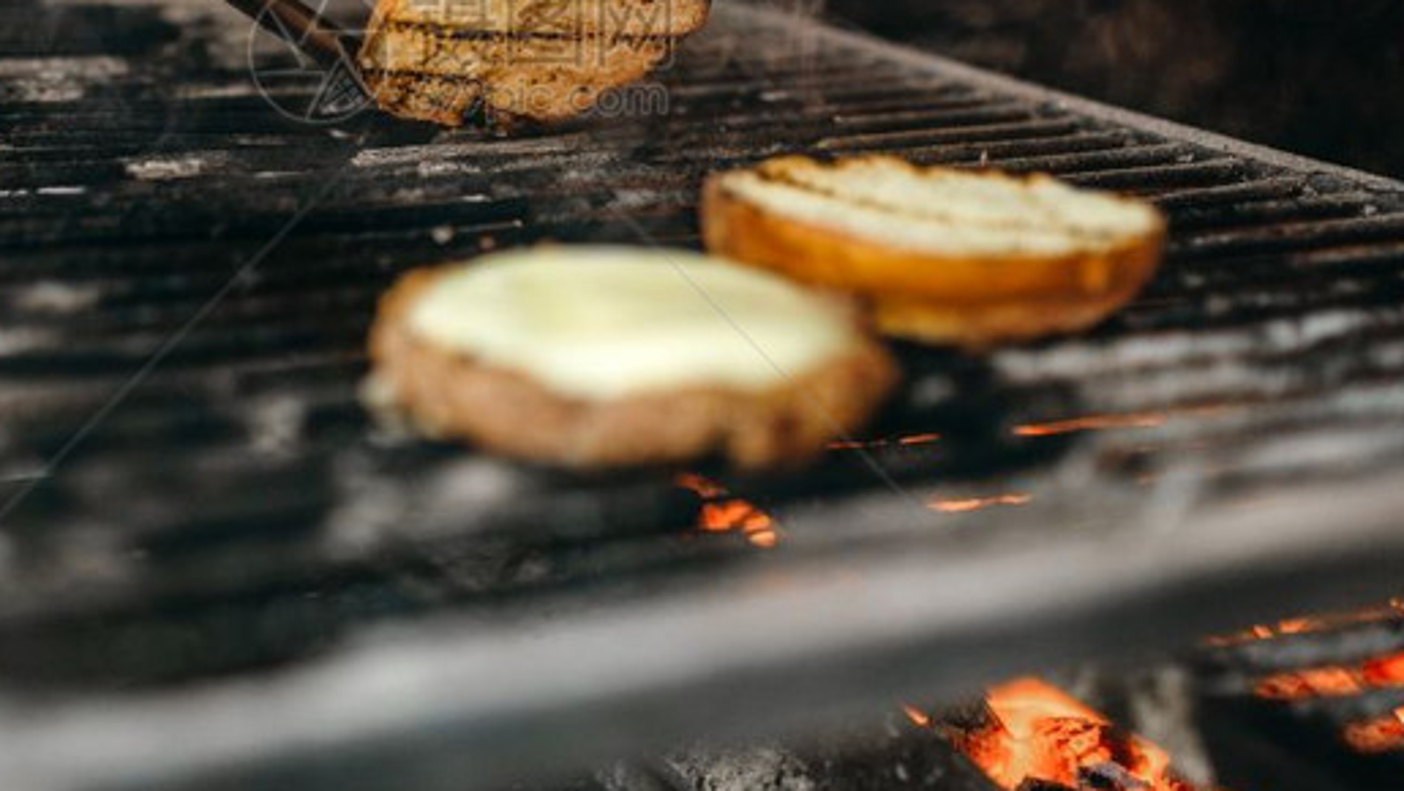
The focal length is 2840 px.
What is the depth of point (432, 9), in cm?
78.1
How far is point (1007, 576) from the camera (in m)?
0.491
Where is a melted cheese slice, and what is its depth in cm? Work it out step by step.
Pixel: (631, 317)
Endpoints: (413, 306), (860, 339)
Size in the image = √((860 - 413)² + (339 - 306)²) = 448 px
Real size ≈ 8.9 cm
Depth = focal length × real size / size in the image = 2840 × 8.9 / 448 = 56.4 cm
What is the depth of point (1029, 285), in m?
0.599
